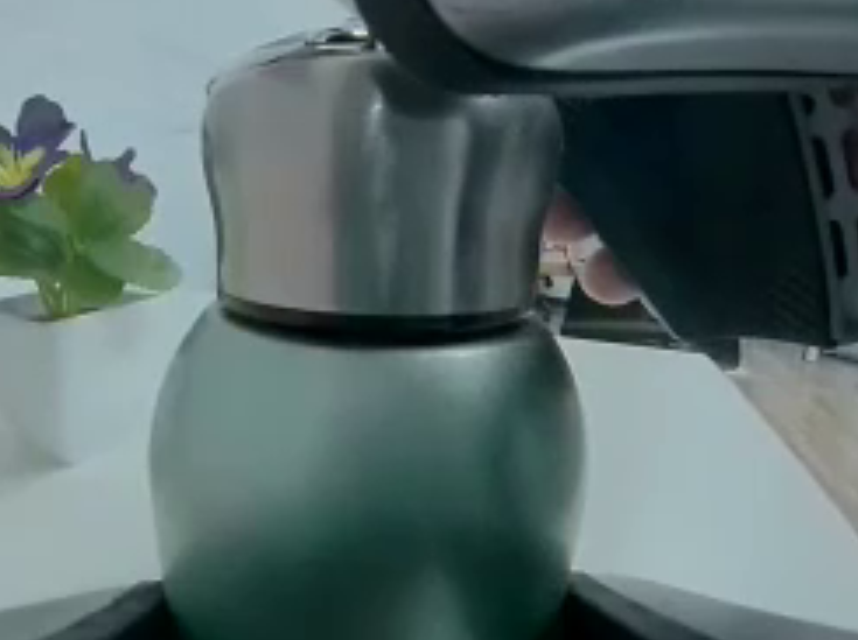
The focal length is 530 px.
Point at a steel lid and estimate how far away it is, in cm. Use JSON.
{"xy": [372, 194], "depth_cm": 5.5}
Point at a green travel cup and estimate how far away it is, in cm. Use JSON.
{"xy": [372, 554], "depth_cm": 5.7}
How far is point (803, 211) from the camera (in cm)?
9.4
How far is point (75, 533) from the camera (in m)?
0.171
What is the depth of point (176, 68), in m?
0.655
